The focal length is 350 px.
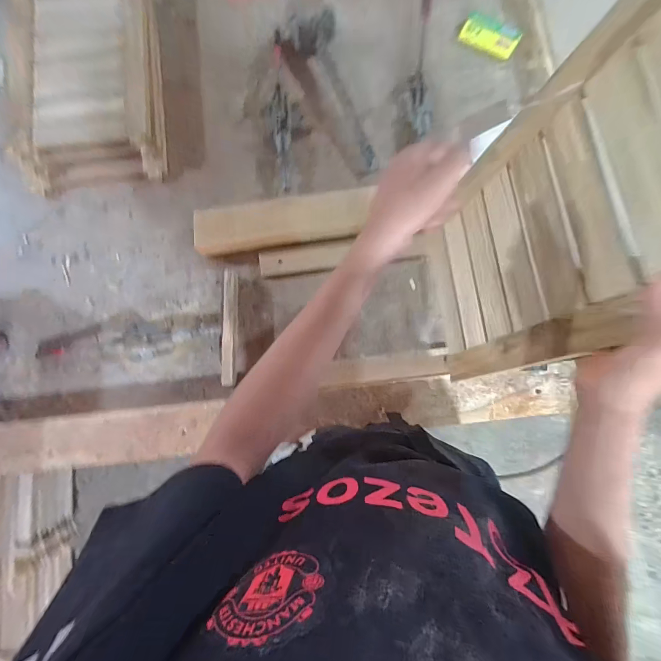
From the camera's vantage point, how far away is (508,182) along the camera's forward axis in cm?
46.4

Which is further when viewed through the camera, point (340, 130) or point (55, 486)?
point (55, 486)

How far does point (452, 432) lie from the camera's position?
1.462 meters

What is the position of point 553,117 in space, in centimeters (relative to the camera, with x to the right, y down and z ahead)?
(24.5, -23.3, 39.7)

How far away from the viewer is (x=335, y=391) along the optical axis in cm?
65.5

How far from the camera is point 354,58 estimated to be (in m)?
0.809

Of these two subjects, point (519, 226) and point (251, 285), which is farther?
point (251, 285)

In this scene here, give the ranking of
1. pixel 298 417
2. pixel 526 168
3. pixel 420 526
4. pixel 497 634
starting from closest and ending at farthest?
pixel 497 634 → pixel 420 526 → pixel 298 417 → pixel 526 168

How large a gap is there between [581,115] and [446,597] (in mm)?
447

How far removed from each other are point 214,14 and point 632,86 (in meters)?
0.903

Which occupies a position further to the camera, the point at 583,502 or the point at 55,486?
the point at 55,486

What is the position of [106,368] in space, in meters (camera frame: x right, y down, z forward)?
(-0.474, 0.082, 0.729)

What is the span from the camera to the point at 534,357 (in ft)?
1.412

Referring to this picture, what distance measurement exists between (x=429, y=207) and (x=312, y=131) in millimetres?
609

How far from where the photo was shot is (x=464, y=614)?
0.555ft

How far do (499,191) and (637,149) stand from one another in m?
0.168

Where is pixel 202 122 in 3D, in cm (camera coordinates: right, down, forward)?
(-29.5, -47.5, 81.3)

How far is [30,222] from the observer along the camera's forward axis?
2.539 ft

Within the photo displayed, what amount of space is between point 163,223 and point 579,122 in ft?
2.425

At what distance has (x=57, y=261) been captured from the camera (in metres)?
0.762

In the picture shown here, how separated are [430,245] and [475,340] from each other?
0.209 metres

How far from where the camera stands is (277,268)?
748mm

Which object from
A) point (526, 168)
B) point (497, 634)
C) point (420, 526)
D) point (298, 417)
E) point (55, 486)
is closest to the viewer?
point (497, 634)
